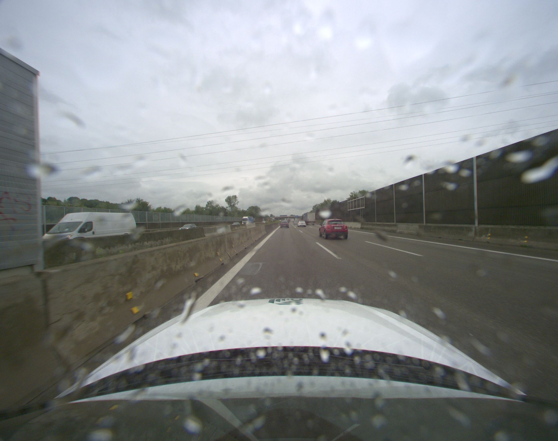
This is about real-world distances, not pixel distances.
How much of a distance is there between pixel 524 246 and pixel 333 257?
1129 centimetres

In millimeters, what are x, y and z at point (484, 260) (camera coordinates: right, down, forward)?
(7181, 1438, 7440)

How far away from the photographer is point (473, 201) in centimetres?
1635

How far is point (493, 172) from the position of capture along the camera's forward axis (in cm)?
1476

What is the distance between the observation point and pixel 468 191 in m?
16.8

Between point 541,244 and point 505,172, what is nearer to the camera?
point 541,244

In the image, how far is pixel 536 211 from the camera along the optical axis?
483 inches

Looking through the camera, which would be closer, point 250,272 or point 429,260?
point 250,272

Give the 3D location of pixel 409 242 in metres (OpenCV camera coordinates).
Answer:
(7.78, 1.43, 12.85)

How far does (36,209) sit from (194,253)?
3214 mm

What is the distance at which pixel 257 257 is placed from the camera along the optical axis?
8256 millimetres

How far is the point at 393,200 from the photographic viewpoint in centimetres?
2851

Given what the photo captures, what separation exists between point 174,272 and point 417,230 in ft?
73.8

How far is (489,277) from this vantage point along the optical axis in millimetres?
5268

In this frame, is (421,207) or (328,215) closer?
(421,207)

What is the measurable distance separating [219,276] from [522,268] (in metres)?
8.73

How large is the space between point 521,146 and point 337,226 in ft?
39.8

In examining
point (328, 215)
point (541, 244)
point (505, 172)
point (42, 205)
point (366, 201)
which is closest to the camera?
point (42, 205)

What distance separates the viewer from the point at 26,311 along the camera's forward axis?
6.33 feet

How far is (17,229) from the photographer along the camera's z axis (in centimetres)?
400

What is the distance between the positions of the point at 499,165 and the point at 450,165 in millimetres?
4368

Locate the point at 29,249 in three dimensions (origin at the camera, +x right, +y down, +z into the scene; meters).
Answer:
(-5.09, 0.61, 4.19)

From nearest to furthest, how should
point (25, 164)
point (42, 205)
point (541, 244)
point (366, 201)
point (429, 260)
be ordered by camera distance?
point (25, 164) → point (42, 205) → point (429, 260) → point (541, 244) → point (366, 201)
